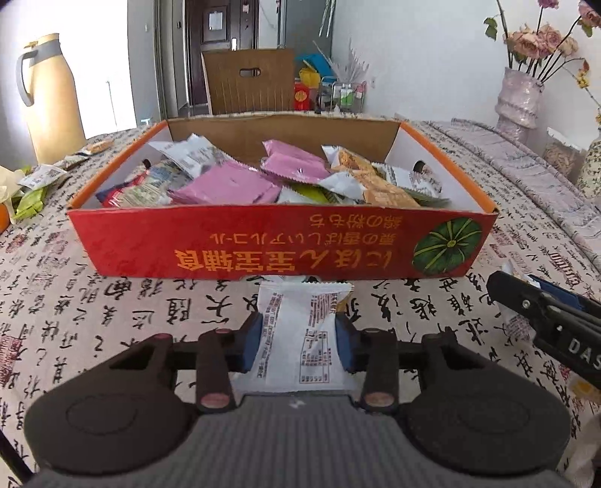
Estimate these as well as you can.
### In this image, which is closer: the point at <485, 223> or the point at <307, 198>?
point at <485, 223>

### The red cardboard box @ <263, 240> vs the point at <375, 86>, which is nearer the lens?
red cardboard box @ <263, 240>

### closest to cam between the point at <173, 277> and the point at <491, 243>?
point at <173, 277>

### Relative to the camera, is the point at <219, 175> nearer than the point at <368, 62>?
Yes.

### Could you tell me how far apart the red cardboard box @ <263, 240> and the point at <307, 198> really are? Give it in mm. Number only.
70

### Could you tell me how far apart the point at <219, 175> and the point at <368, 62> really are? Give it in mm. Number only.
2028

### distance the point at <485, 223> and the point at <173, 277>
Give it in mm. Number only.
241

